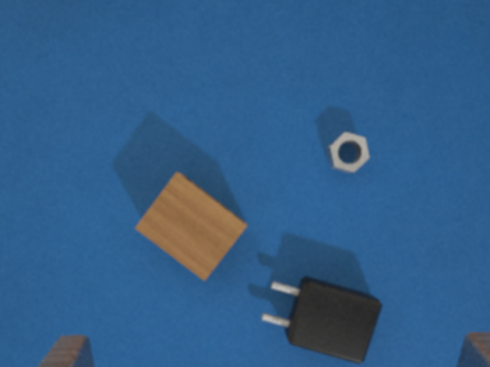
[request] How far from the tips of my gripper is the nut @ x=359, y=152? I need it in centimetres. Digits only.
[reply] 15.5
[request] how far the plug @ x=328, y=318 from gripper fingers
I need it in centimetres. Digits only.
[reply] 12.7
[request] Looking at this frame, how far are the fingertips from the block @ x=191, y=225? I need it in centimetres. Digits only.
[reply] 12.1
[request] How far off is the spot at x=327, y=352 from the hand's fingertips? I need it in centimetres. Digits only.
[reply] 13.2
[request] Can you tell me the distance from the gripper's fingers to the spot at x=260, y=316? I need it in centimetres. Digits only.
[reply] 13.9
